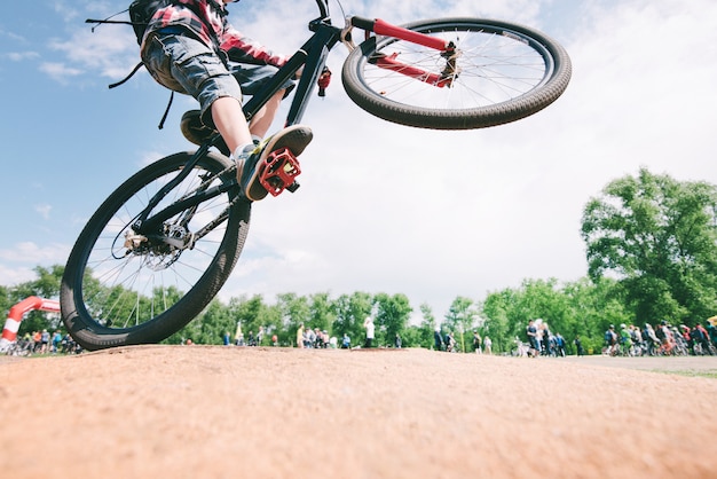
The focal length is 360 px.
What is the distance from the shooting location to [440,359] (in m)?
2.26

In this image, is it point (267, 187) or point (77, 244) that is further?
point (77, 244)

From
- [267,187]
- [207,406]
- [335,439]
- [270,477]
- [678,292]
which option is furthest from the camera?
[678,292]

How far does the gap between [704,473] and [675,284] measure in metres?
30.4

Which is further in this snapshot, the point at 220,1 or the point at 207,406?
the point at 220,1

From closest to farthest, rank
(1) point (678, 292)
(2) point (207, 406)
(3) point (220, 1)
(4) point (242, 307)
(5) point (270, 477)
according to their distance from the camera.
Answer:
(5) point (270, 477)
(2) point (207, 406)
(3) point (220, 1)
(1) point (678, 292)
(4) point (242, 307)

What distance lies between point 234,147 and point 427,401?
1918 millimetres

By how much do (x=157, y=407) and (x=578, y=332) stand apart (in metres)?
54.8

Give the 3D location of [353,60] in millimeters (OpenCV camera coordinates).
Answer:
(-45, -1564, 3150)

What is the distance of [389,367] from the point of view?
168 centimetres

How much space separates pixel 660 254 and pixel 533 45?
2879 centimetres

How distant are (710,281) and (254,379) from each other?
31188 mm

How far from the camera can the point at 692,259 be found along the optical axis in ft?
78.9

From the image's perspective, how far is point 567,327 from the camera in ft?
150

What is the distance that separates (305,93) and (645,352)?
919 inches

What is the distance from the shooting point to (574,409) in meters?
1.02

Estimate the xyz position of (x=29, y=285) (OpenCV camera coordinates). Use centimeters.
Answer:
(-4318, 608, 4734)

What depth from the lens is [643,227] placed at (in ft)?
82.4

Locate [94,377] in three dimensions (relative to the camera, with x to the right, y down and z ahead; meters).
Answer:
(-0.94, 0.49, 1.29)

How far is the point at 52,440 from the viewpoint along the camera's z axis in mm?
758

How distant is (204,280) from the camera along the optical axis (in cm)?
237

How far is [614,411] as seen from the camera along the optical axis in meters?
1.01

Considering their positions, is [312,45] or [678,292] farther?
[678,292]
